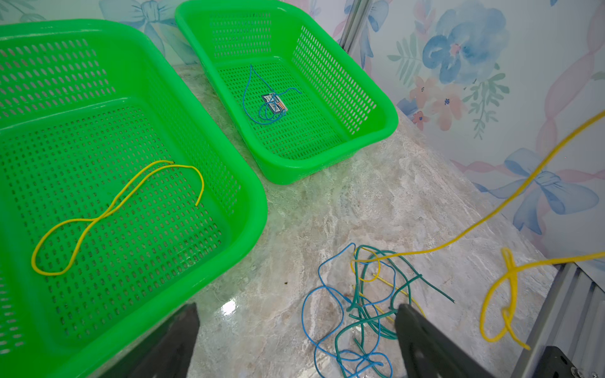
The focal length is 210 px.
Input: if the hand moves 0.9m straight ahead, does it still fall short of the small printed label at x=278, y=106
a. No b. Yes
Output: a
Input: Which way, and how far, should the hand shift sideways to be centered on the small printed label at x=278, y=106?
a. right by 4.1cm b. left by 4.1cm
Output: b
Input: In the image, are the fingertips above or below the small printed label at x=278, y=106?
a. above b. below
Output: b
